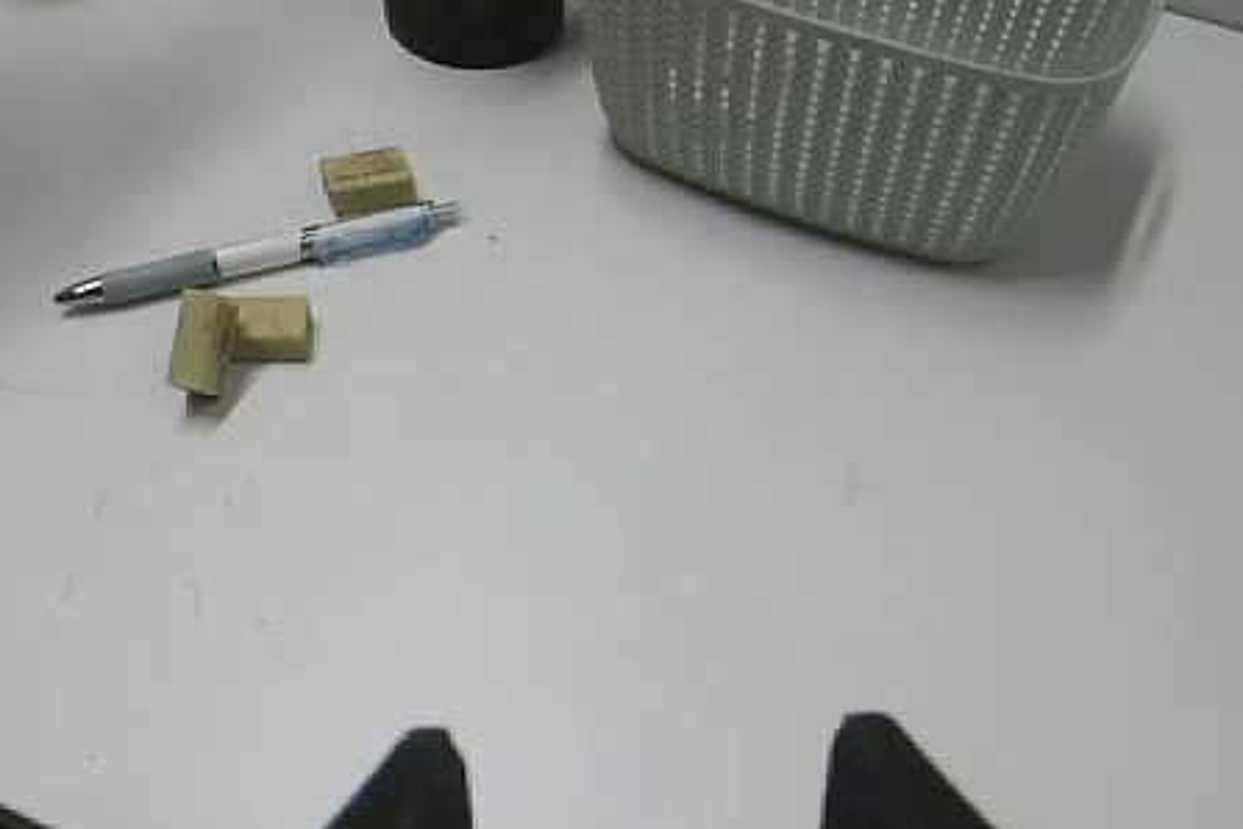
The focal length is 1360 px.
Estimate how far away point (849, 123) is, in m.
0.476
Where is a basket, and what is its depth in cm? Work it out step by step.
Pixel: (885, 70)
Opposite edges: (599, 97), (1119, 97)
Size in pixels = 1119 − 599 = 520 px
Actual size ≈ 19.1 cm
Distance = focal length × actual size ÷ size in pixels = 1360 × 19.1 ÷ 520 = 50.0 cm
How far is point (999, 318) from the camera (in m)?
0.504
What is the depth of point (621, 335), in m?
0.486
